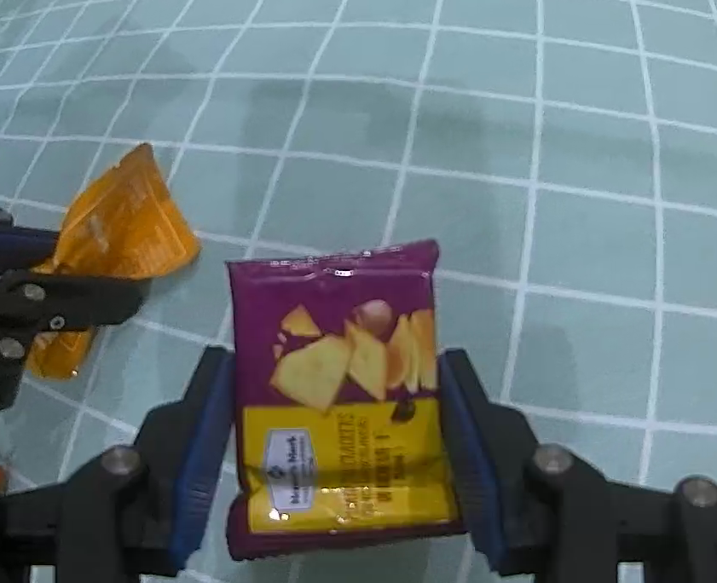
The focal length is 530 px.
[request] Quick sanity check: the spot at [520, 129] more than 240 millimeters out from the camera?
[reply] No
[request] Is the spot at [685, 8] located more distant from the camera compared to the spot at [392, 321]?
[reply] Yes
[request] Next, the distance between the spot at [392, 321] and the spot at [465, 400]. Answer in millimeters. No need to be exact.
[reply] 25
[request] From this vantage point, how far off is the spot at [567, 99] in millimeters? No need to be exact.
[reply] 169
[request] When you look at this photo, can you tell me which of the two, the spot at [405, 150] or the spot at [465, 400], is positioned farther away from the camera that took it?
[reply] spot at [405, 150]
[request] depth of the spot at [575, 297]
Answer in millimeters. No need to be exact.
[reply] 145
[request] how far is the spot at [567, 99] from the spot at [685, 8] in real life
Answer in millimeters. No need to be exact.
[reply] 91
